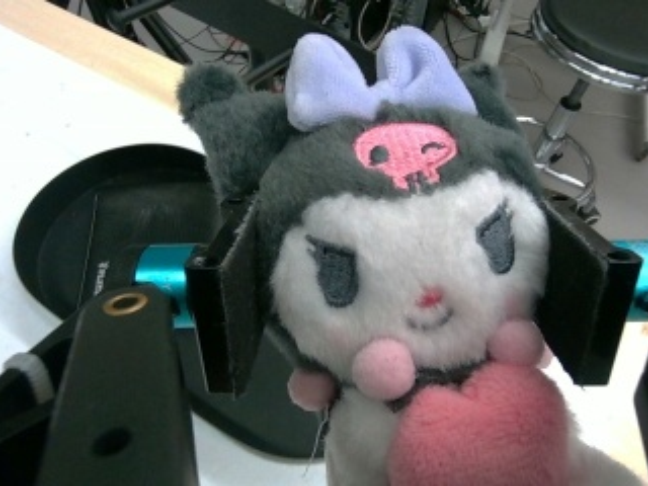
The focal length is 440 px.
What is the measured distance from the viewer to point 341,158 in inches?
3.60

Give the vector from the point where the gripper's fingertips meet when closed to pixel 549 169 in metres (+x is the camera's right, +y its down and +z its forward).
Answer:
(0.601, -0.209, 1.048)

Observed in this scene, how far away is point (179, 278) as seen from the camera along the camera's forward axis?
84 millimetres

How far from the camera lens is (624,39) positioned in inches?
30.06

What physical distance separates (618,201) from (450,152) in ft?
4.663

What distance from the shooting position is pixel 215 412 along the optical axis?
27.4 cm

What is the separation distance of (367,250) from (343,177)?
0.016 meters

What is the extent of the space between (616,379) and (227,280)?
336mm

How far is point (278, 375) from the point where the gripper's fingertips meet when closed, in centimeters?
20.7

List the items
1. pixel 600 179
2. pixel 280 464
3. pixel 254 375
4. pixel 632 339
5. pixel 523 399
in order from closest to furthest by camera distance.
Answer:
1. pixel 523 399
2. pixel 280 464
3. pixel 254 375
4. pixel 632 339
5. pixel 600 179

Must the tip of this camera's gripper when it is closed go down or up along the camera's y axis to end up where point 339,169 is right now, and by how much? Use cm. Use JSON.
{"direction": "up", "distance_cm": 2.1}

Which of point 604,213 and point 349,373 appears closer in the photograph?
point 349,373

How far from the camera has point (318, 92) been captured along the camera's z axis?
0.321 ft

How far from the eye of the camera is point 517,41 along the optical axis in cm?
166.3

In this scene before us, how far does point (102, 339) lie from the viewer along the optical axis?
65 mm

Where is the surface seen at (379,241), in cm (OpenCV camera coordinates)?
(1.1, 0.0, 8.3)

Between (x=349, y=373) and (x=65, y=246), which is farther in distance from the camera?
(x=65, y=246)

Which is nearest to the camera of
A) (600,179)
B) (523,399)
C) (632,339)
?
(523,399)

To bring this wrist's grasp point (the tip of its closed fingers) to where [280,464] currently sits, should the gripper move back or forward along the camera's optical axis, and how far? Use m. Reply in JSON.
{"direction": "forward", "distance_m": 0.156}

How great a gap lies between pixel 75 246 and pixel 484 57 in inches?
59.22

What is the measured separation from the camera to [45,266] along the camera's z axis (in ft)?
1.082

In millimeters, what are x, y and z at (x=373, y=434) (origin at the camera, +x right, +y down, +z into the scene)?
(9, 36, 82)

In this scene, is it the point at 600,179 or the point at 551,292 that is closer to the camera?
the point at 551,292

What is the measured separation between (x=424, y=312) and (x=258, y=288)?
3.5cm

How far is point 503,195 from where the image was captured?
0.282 feet

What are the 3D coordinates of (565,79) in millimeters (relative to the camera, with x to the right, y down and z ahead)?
(890, -601, 1547)

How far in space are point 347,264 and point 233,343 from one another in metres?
0.025
